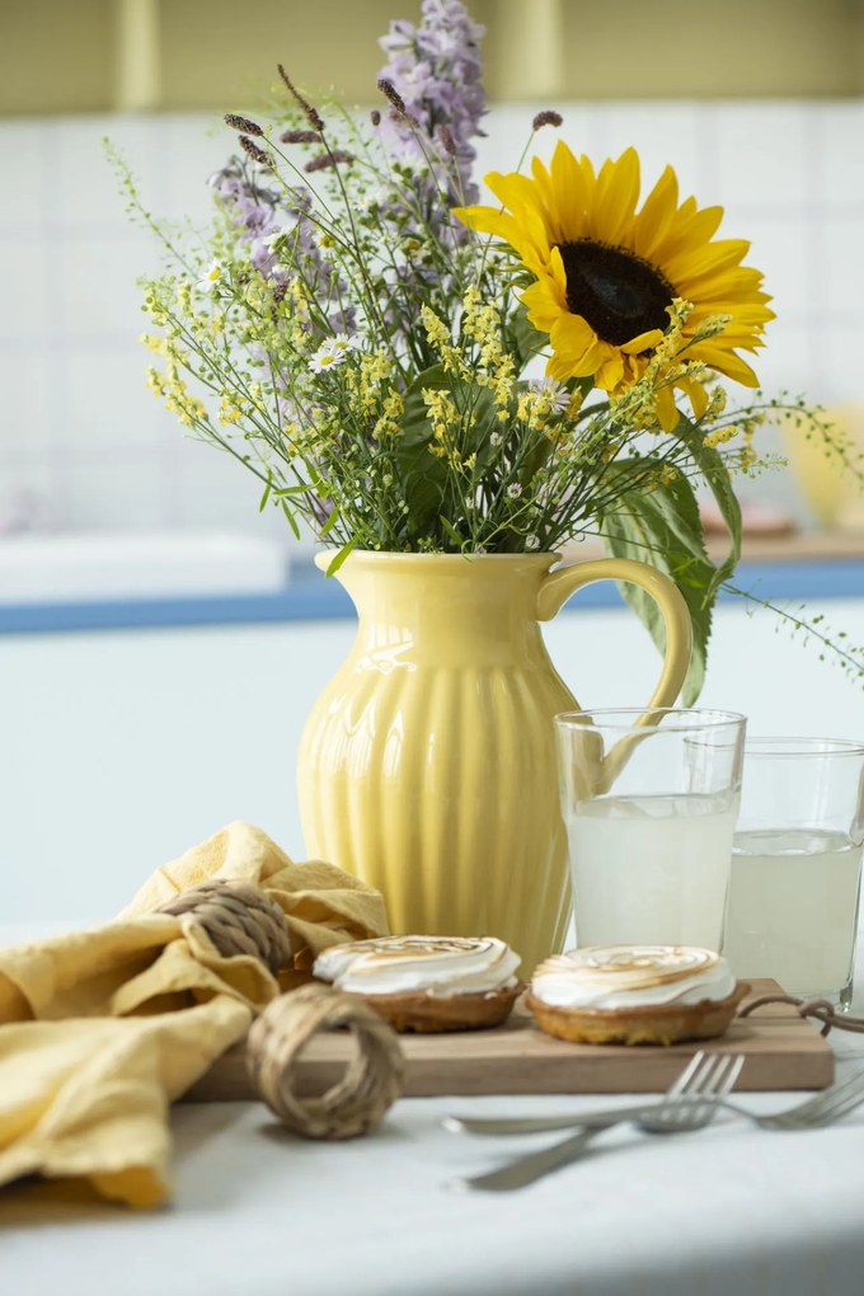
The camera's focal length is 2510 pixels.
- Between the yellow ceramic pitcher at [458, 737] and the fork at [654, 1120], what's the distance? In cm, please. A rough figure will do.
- 30 centimeters
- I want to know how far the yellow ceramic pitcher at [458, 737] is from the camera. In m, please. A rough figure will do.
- 1.21 meters
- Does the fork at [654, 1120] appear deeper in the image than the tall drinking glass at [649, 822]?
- no
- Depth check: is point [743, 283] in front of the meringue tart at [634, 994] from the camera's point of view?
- no
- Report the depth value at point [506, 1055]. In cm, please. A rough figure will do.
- 100 centimeters
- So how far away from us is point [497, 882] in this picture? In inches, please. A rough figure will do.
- 48 inches
